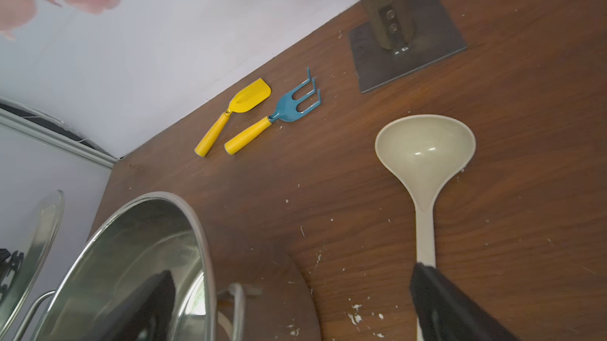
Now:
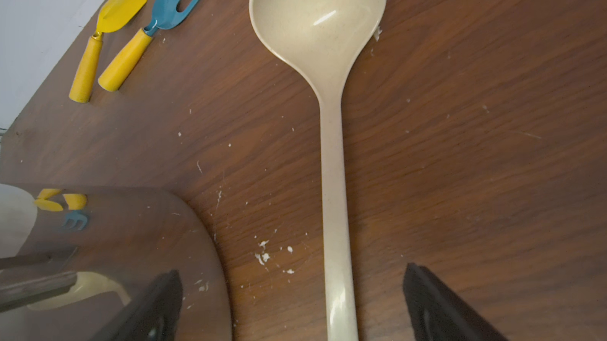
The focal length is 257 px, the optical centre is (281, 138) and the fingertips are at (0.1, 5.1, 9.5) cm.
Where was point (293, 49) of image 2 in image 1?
[399, 166]
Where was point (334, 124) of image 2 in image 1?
[427, 225]
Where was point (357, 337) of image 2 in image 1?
out of view
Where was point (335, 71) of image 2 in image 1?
[429, 187]
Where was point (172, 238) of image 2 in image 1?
[270, 281]
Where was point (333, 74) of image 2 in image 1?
[427, 189]
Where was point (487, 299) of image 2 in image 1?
out of view
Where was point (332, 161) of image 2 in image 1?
[425, 252]
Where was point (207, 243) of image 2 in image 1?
[306, 295]
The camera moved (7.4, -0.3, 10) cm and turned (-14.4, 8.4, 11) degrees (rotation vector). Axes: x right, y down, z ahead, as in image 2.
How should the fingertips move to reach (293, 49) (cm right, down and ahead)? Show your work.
In image 1: (399, 166)
Lens distortion: small
With the camera's turn undone = (399, 166) rotated by (14.4, -8.4, -11) degrees = (354, 83)
Parallax in x = 354 - 293 = 61 px
Pixels from centre = 354 - 281 = 73 px
Depth = (focal length * move right - pixels from centre * move ahead) / parallax = (257 * 7.4 - 73 * 10) / 61 = (1901.8 - 730) / 61 = 1171.8 / 61 = 19.2 cm
Right of the camera ≈ 0.8 cm
Down from the camera ≈ -6.2 cm
Offset = (right, down, depth) - fingertips = (0.8, -6.2, 19.2) - (0.1, 5.1, 9.5) = (0.7, -11.3, 9.7) cm
Between the fingers? no
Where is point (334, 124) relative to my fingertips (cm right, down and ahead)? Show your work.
In image 1: (427, 225)
Lens distortion: small
With the camera's turn undone = (427, 225) rotated by (14.4, -8.4, -11) degrees = (383, 132)
Parallax in x = 383 - 334 = 49 px
Pixels from centre = 383 - 281 = 102 px
Depth = (focal length * move right - pixels from centre * move ahead) / parallax = (257 * 7.4 - 102 * 10) / 49 = (1901.8 - 1020) / 49 = 881.8 / 49 = 18.0 cm
Right of the camera = (x - centre x) * depth / focal length = (334 - 281) * 18.0 / 257 = 3.7 cm
Down from the camera = (y - centre y) * depth / focal length = (124 - 138) * 18.0 / 257 = -1.0 cm
Offset = (right, down, depth) - fingertips = (3.7, -1.0, 18.0) - (0.1, 5.1, 9.5) = (3.6, -6.1, 8.5) cm
Between the fingers? no
